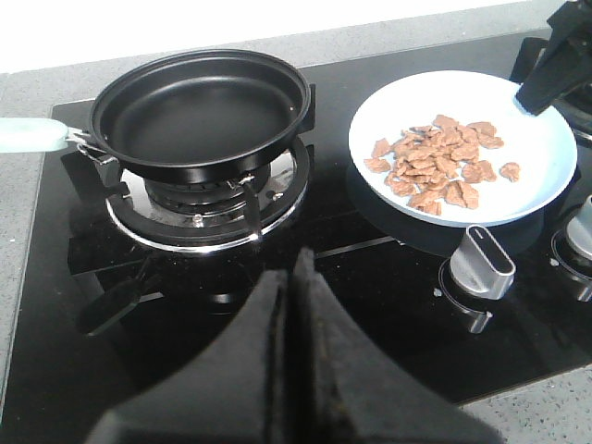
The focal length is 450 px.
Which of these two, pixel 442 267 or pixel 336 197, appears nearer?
pixel 442 267

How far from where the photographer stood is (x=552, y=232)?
1.176 ft

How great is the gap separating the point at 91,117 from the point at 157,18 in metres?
0.294

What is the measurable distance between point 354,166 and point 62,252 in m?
0.255

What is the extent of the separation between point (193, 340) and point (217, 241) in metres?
0.076

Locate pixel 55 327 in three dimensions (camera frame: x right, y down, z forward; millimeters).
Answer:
(-162, 85, 307)

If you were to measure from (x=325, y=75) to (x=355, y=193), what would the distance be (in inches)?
8.25

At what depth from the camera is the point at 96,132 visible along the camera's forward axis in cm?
32.5

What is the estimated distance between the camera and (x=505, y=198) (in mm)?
377

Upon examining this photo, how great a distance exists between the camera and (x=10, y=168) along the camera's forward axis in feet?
1.419

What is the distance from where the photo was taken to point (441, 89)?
0.460 metres

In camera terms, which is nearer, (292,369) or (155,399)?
(155,399)

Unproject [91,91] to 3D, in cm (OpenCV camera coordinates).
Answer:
(-24.0, -12.9, 53.3)

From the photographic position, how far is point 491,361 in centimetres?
28.5

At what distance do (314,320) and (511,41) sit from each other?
0.626 metres

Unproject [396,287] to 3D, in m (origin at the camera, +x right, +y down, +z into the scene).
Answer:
(0.071, 0.061, 0.325)

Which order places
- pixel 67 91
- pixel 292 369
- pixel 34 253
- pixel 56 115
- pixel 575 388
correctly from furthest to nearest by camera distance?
pixel 67 91 > pixel 56 115 > pixel 34 253 > pixel 575 388 > pixel 292 369

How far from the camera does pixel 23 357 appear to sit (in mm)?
293

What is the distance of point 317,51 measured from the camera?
596mm

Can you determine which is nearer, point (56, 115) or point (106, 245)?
point (106, 245)

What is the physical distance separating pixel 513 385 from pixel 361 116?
25.4 cm

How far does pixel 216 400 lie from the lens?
62mm

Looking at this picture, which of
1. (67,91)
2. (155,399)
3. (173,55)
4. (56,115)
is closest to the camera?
(155,399)
